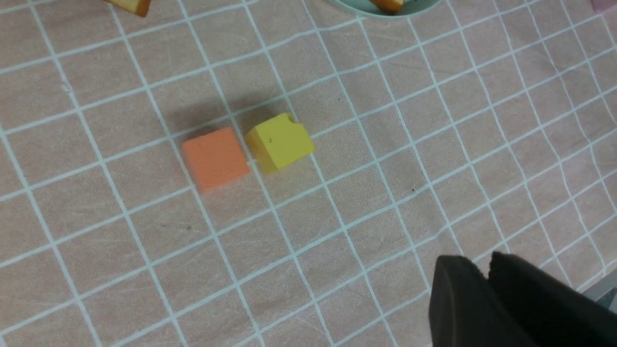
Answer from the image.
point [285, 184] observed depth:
34.8 centimetres
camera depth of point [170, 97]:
32.8 centimetres
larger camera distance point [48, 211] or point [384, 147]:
Point [384, 147]
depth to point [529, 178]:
42.8 centimetres
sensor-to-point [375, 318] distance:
35.9 centimetres
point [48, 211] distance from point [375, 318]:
25.6 centimetres
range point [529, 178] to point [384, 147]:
15.9 centimetres
